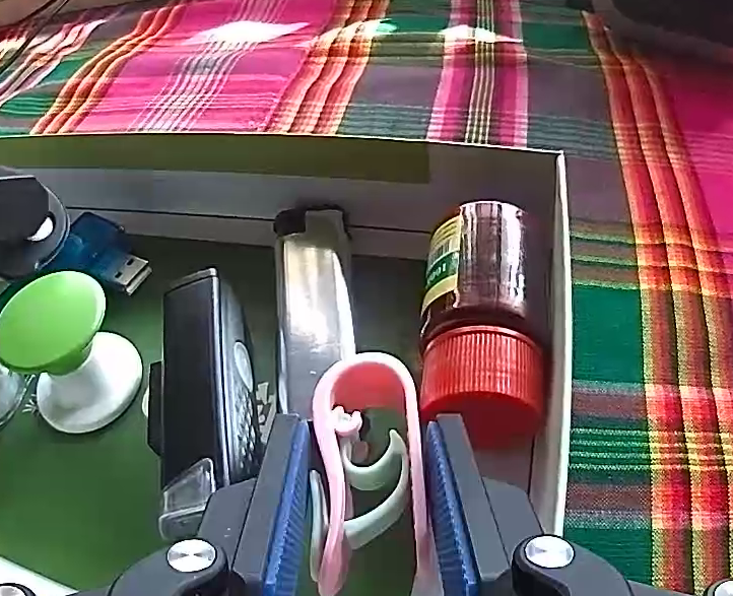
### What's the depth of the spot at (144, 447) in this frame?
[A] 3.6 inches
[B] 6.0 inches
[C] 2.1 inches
[B]

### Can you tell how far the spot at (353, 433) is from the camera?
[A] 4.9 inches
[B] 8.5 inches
[A]

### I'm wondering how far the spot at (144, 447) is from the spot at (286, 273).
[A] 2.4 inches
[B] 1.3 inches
[A]

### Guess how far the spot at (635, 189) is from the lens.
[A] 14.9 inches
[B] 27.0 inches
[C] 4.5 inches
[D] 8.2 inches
[D]

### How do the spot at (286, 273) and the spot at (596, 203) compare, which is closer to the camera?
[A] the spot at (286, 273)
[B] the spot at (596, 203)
[A]

